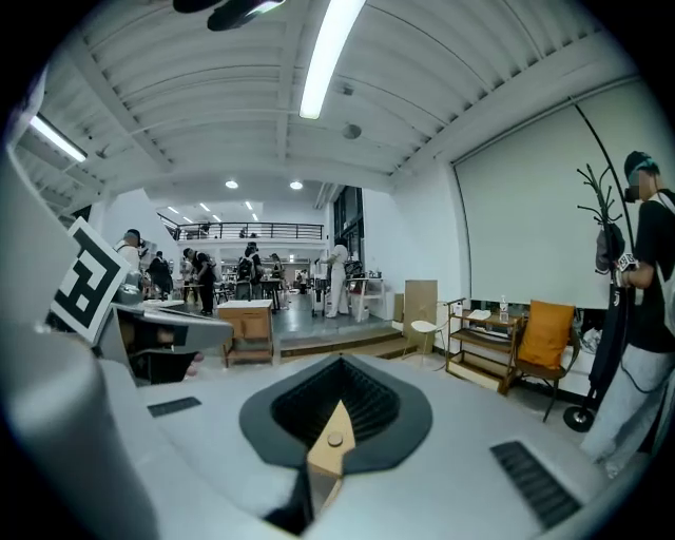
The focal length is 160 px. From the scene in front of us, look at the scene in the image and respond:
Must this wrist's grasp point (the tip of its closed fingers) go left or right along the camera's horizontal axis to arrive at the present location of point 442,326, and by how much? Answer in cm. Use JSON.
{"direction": "right", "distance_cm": 132.1}

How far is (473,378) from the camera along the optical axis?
1084mm

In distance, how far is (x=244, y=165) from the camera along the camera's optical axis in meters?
1.86

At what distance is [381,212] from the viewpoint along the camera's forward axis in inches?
125.04

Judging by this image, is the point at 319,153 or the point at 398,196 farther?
the point at 398,196

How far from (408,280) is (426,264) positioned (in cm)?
41.6

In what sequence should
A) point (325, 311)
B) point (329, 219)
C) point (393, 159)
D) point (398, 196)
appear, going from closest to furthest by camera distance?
point (393, 159), point (398, 196), point (325, 311), point (329, 219)

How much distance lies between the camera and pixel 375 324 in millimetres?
2580

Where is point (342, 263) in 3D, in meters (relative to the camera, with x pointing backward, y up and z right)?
(-3.112, 0.213, 0.052)

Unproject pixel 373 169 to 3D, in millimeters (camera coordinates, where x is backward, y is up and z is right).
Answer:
(-2495, 1847, 603)

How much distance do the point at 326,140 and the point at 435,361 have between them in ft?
10.49

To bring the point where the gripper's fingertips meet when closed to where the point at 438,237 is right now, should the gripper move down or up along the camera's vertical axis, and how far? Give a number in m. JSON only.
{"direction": "up", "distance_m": 0.532}

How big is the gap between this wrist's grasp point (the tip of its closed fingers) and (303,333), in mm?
2345

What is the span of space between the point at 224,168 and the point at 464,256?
3445 mm

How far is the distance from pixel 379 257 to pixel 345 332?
1.72 m

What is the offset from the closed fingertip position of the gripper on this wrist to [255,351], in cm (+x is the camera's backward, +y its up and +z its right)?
(-171.2, -95.1, -107.6)

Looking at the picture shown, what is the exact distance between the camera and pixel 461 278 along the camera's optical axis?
159.9 cm

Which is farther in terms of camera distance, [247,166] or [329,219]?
[329,219]

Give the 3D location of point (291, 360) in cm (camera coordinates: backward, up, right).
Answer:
(-174.7, -103.3, -57.5)

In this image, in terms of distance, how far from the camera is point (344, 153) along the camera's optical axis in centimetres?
208.7

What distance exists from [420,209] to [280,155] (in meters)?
2.14

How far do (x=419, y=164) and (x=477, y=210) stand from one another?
3.599 feet

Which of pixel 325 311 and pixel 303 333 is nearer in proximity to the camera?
pixel 303 333

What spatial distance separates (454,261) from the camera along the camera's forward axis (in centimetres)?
168.1

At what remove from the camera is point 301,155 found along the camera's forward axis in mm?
2062

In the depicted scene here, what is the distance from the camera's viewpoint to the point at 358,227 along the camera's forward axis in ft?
16.17

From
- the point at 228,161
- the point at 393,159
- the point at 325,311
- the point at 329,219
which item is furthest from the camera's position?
the point at 329,219
